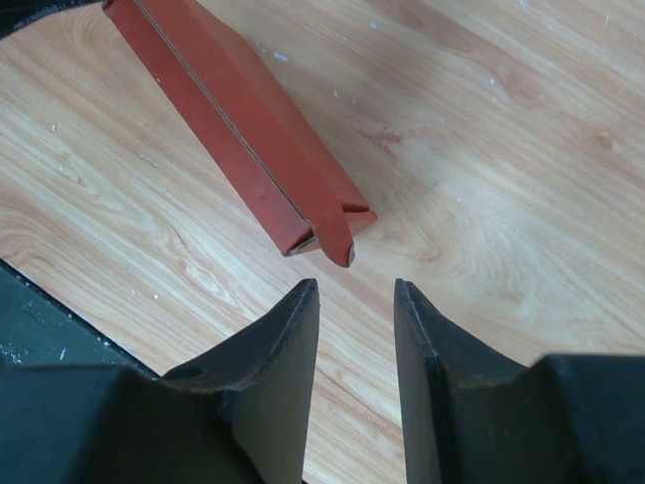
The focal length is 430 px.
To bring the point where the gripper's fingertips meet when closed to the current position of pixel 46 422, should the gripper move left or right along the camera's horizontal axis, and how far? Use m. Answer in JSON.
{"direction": "left", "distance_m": 0.026}

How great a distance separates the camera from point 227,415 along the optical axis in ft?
0.16

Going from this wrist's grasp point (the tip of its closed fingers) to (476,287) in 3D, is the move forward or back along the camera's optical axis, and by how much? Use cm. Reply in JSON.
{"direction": "forward", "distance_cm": 8.1}

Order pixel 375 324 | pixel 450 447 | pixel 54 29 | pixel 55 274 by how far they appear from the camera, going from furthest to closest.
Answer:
1. pixel 55 274
2. pixel 54 29
3. pixel 375 324
4. pixel 450 447

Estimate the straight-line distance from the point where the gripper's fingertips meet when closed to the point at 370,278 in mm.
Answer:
98

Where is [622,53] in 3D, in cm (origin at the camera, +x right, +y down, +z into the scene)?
(14.6, -9.2, 19.7)

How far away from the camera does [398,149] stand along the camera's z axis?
0.23m

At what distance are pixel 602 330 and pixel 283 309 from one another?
189mm

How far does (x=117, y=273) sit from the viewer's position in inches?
11.33

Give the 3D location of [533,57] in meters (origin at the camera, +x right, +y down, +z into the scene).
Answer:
(0.106, -0.092, 0.208)

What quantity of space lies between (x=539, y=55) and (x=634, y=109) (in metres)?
0.05

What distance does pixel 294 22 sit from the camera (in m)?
0.24

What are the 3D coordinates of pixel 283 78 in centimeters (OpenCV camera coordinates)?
(-2.1, -9.1, 24.3)

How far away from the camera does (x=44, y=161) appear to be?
291 mm

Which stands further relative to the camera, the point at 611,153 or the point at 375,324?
the point at 375,324

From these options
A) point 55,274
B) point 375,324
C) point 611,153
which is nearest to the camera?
point 611,153

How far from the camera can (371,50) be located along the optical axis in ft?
0.75

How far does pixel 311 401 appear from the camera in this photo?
264 millimetres

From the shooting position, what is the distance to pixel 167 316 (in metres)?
0.28

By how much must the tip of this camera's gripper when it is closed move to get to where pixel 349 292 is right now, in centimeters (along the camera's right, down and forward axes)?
(1.0, 1.2, 10.0)

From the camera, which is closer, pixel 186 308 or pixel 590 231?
pixel 590 231

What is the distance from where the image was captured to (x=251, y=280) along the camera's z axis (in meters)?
0.26

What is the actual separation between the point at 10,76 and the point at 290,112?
7.69 inches

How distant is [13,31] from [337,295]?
7.15 inches

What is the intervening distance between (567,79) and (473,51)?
0.05 m

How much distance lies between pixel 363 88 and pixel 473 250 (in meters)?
0.11
